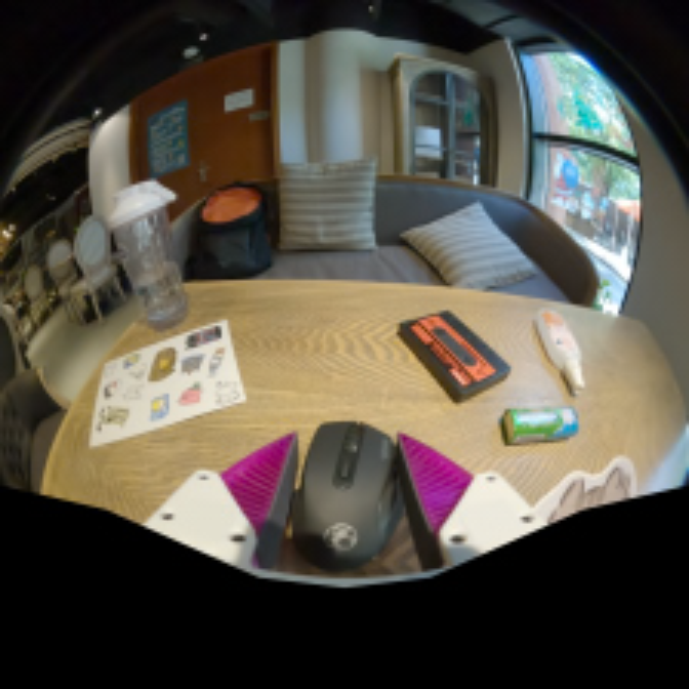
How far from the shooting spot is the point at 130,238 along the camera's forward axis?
9.33 inches

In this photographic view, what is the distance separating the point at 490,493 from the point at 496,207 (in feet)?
4.56

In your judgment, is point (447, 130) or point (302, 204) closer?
point (302, 204)

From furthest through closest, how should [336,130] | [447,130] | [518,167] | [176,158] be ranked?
[176,158] > [336,130] > [447,130] > [518,167]

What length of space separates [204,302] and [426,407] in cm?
37.2

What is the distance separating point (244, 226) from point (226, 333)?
2.667 ft

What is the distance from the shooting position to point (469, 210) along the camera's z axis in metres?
1.04

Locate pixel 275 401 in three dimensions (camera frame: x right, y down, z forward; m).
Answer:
(-0.067, 0.055, 0.249)

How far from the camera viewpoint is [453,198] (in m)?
1.05

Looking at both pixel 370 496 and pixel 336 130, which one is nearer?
pixel 370 496

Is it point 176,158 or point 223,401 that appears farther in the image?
point 176,158

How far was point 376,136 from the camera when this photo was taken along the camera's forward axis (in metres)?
1.86

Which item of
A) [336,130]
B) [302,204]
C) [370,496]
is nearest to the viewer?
[370,496]

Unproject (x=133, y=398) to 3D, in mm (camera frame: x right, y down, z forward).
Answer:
(-254, 66, 243)

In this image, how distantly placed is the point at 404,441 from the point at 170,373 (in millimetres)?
279

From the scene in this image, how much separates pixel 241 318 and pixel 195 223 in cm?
98.4

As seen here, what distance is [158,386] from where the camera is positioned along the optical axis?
0.26m

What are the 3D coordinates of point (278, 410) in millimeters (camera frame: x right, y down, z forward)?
(-62, 63, 241)

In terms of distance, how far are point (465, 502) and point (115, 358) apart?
1.488 ft

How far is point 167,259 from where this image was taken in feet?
0.99

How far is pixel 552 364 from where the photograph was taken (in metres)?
0.27

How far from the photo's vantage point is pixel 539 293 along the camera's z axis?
82.8 cm

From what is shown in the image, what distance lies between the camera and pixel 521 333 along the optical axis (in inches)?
12.60
